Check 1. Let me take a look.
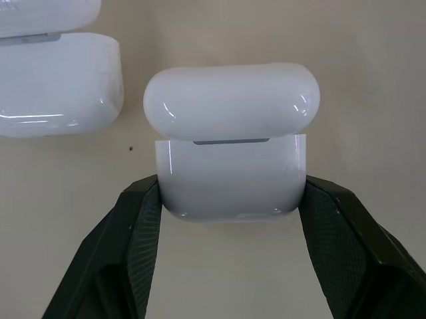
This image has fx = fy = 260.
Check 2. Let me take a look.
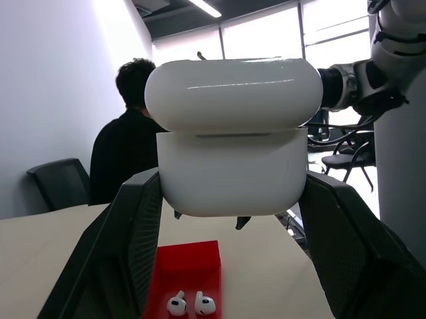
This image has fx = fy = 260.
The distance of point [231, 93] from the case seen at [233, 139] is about 0.017 m.
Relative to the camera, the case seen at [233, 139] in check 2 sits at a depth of 0.084 m.
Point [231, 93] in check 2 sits 0.072 m from the camera.
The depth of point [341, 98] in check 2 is 0.353 m.
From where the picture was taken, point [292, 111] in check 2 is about 0.074 m away.
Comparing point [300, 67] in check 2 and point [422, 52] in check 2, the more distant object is point [422, 52] in check 2.
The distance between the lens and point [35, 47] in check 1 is 0.085 m.
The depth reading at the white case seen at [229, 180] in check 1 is 0.084 m.
